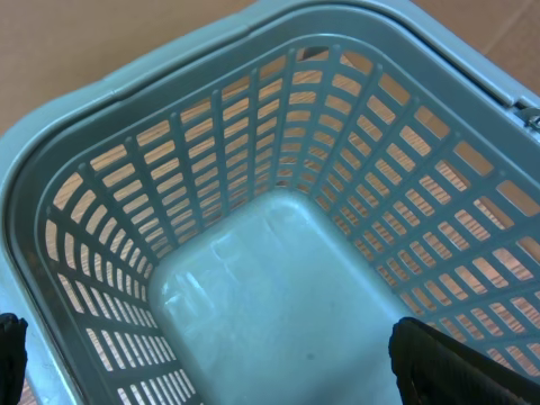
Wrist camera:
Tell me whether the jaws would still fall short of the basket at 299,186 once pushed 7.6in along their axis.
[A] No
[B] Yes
B
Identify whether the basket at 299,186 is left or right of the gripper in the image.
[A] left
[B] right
B
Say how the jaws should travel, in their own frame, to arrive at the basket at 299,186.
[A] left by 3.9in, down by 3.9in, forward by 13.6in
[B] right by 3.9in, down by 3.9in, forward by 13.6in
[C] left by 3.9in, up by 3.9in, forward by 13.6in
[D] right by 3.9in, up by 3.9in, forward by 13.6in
B
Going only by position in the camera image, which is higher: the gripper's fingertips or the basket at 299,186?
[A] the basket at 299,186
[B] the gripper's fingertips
A
